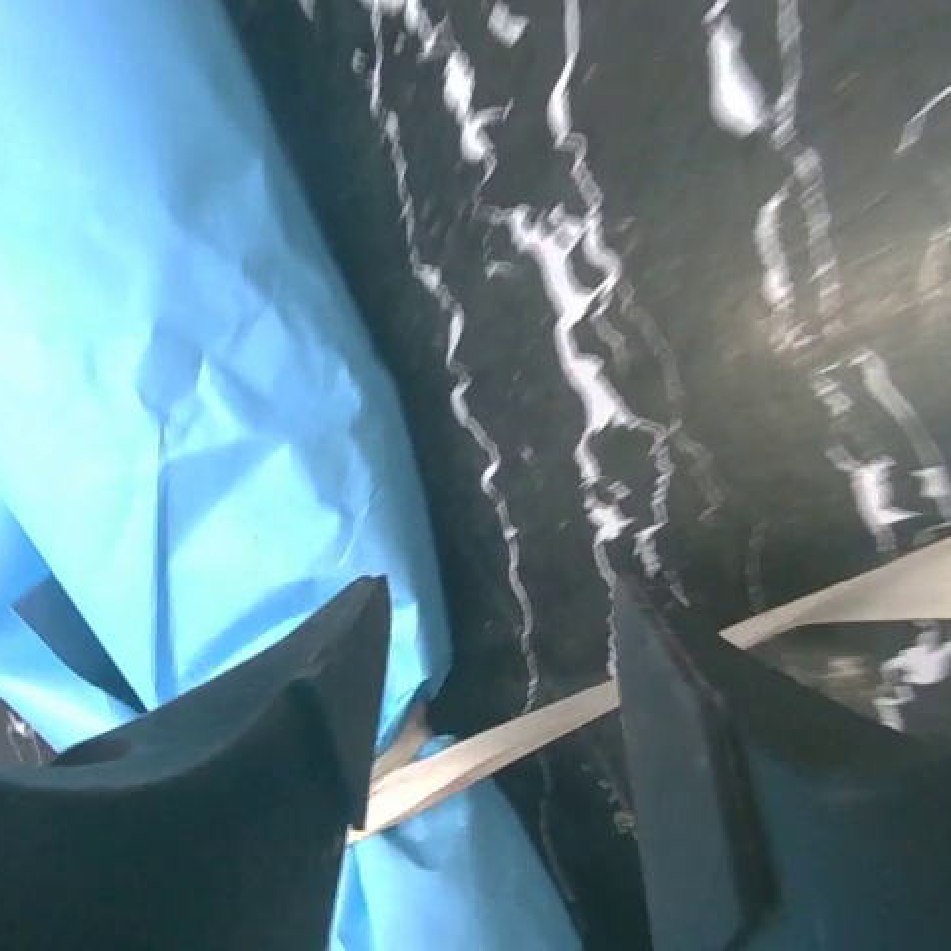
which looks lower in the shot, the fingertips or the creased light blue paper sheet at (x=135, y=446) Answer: The fingertips are lower in the shot.
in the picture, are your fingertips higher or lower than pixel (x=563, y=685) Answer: In the picture, the fingertips appear higher than pixel (x=563, y=685).
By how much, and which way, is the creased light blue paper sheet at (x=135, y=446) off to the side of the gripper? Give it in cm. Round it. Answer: About 8 cm left, I think.
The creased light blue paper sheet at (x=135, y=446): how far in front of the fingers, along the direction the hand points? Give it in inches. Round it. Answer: Roughly 2 in ahead of the tips.
